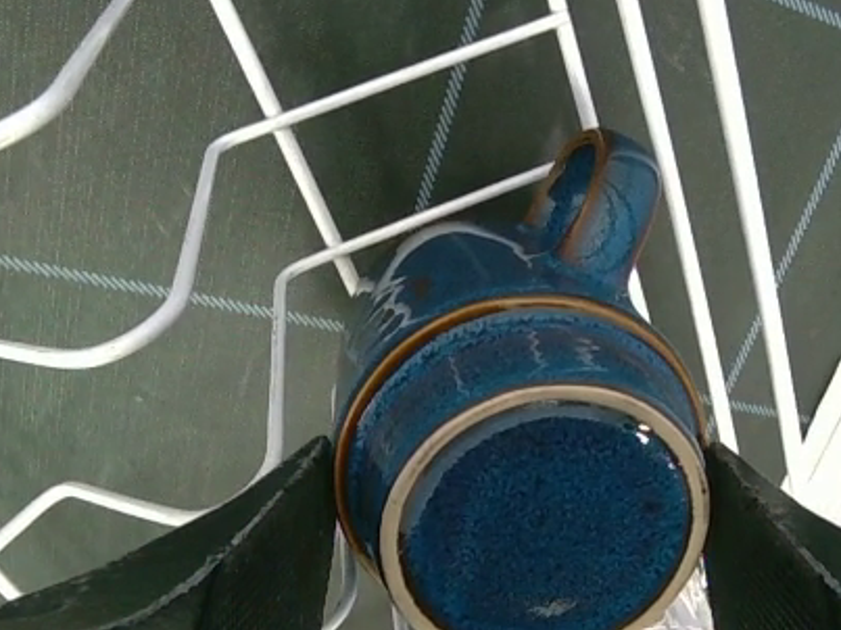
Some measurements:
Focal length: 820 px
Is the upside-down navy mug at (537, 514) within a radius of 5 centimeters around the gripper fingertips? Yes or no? Yes.
